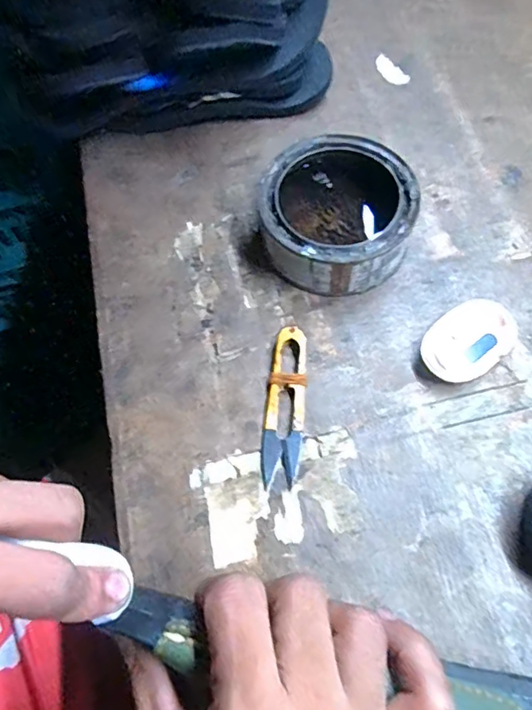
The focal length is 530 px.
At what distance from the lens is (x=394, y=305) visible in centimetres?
36.4

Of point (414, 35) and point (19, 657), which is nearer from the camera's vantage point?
point (19, 657)

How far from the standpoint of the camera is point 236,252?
1.266ft

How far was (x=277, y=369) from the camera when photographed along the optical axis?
33.9cm

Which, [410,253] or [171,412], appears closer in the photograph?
[171,412]

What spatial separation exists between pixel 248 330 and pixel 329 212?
106 mm

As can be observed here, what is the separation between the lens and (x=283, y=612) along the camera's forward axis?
19.4 centimetres

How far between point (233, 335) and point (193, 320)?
3.0 centimetres

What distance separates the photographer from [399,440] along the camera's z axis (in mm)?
324

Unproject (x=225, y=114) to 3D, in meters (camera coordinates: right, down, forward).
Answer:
(-0.033, -0.193, 0.429)

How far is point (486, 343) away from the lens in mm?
332

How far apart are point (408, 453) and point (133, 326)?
19.7 cm

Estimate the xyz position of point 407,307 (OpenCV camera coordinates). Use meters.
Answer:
(0.096, -0.032, 0.363)

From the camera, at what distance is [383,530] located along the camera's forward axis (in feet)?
0.995

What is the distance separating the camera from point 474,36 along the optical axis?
18.25 inches

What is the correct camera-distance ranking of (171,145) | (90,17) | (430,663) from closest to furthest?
(430,663) → (90,17) → (171,145)

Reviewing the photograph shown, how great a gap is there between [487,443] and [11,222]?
535 millimetres

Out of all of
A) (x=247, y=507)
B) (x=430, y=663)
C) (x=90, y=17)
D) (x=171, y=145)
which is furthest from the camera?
(x=171, y=145)

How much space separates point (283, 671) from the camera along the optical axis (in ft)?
0.597

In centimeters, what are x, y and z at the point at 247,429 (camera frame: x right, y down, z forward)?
(-1.2, 4.6, 33.1)

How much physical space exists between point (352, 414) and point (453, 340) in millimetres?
78

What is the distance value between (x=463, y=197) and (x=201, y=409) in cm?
24.8

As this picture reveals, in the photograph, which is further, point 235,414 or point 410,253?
point 410,253
